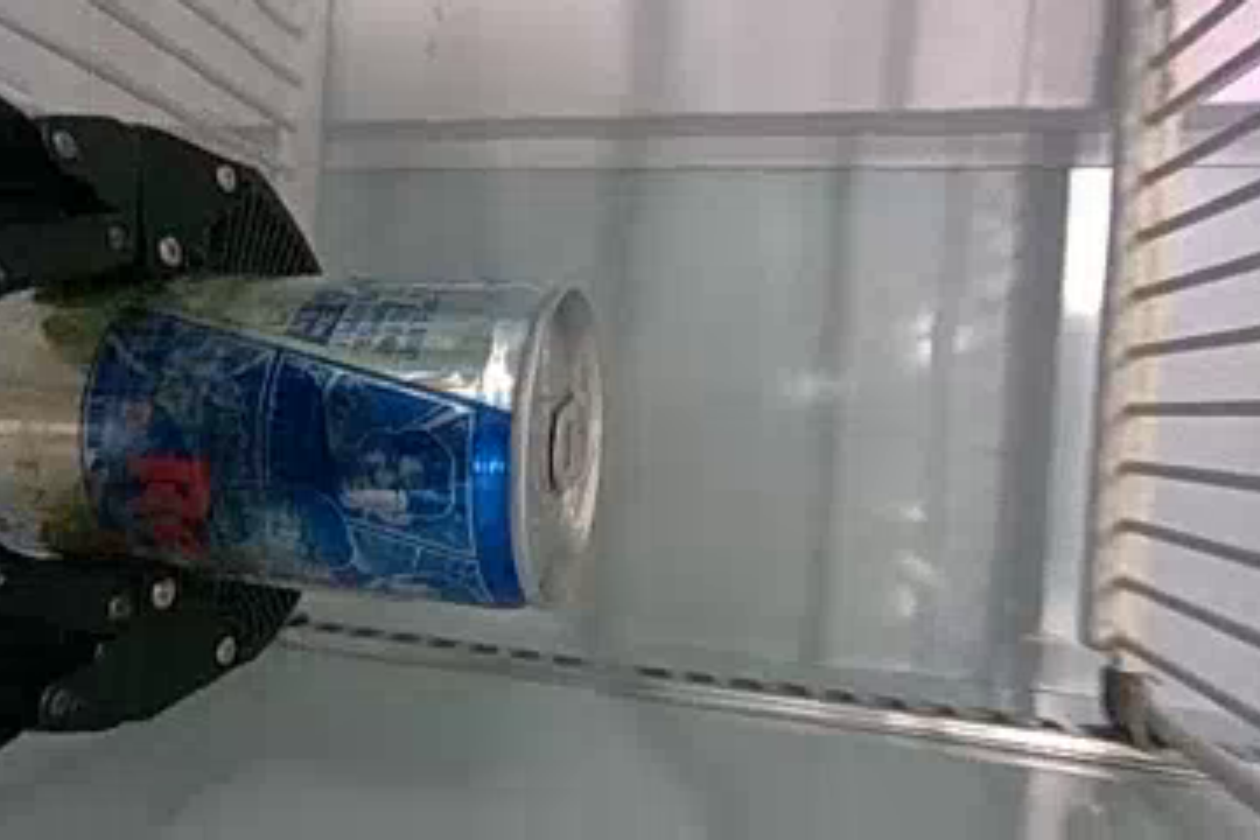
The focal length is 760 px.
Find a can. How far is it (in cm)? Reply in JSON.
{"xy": [299, 428], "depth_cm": 11.6}
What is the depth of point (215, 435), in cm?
11.9
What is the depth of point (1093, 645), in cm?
22.4
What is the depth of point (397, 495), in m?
0.112
